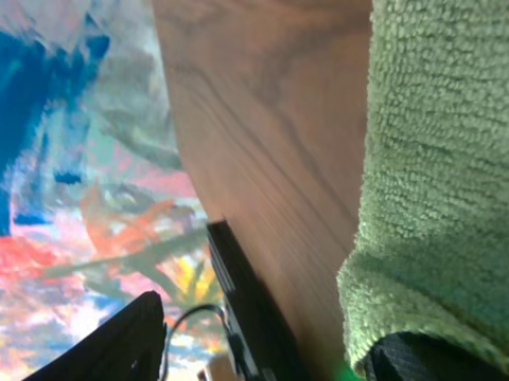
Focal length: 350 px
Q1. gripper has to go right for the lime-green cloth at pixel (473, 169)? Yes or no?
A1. Yes.

